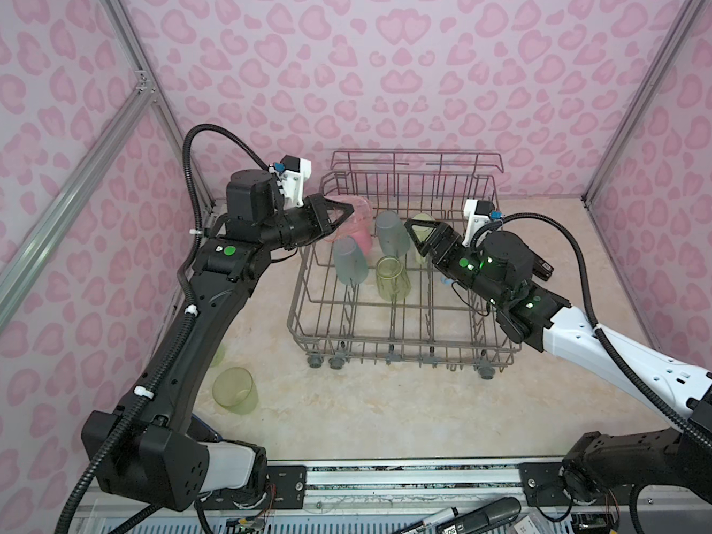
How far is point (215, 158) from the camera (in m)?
1.14
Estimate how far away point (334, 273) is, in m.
1.01
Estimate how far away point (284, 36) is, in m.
0.90
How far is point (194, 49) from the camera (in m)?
0.91
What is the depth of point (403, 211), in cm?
119.2
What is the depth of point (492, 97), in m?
1.02
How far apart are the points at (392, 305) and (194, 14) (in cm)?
77.9
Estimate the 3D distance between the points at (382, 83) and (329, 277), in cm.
50.0
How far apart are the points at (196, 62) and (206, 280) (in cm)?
66.1
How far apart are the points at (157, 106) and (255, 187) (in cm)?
62.6
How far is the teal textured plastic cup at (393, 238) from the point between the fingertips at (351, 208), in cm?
31.1
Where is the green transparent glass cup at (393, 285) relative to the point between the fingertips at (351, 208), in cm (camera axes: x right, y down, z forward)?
8.6, 17.3, 27.6
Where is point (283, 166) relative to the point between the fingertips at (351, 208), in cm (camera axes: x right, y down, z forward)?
-10.9, -6.6, -5.9
